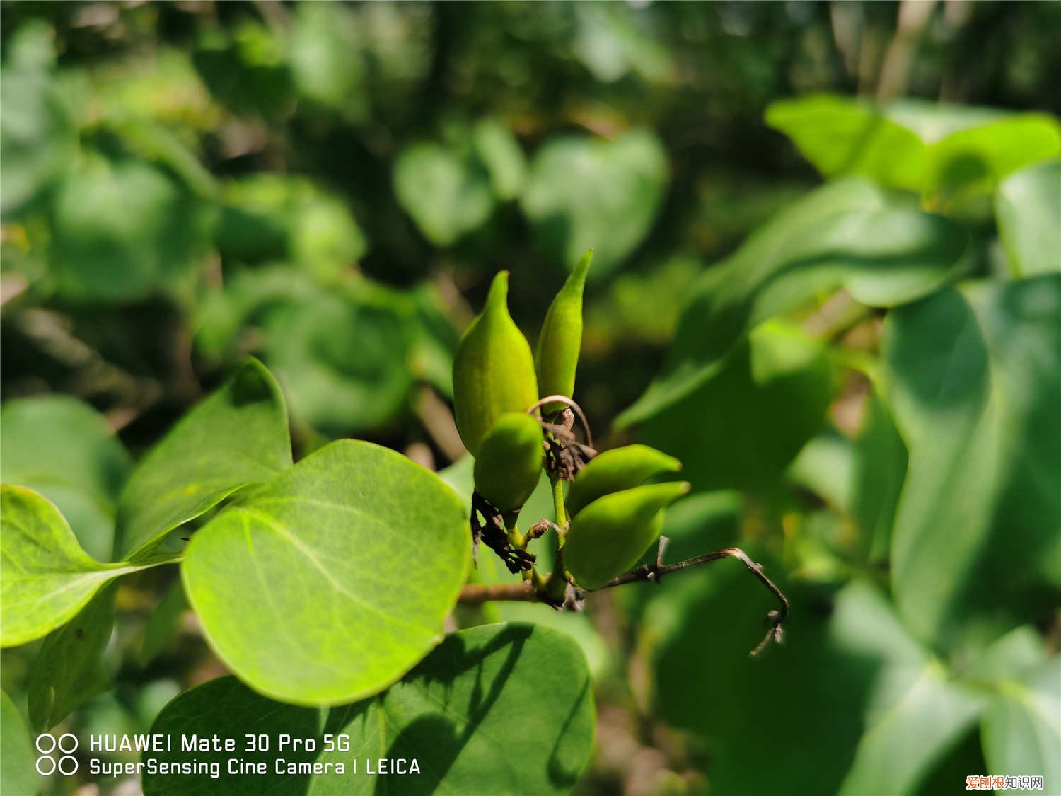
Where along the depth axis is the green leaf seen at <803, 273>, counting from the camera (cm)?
13.9 cm
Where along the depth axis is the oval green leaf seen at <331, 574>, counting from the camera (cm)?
9.0 cm
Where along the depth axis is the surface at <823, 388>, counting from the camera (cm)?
15.5 cm
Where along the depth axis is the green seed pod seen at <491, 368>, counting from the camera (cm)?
9.3 cm
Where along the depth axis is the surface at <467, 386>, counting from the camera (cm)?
9.4 cm
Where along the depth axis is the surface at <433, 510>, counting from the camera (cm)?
9.0 cm
